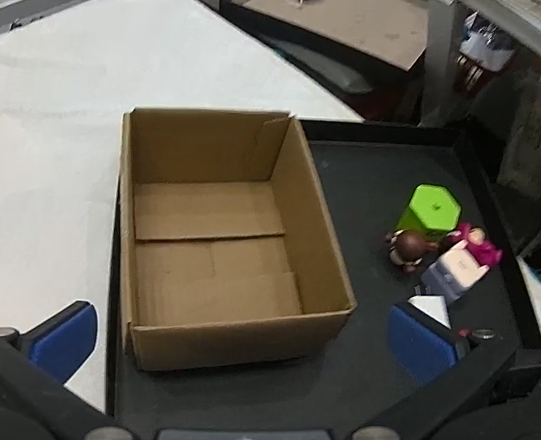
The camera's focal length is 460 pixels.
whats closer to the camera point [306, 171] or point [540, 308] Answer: Point [306, 171].
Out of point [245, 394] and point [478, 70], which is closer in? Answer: Point [245, 394].
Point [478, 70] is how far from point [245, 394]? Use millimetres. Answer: 589 millimeters.
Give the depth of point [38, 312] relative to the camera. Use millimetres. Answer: 347 millimeters.
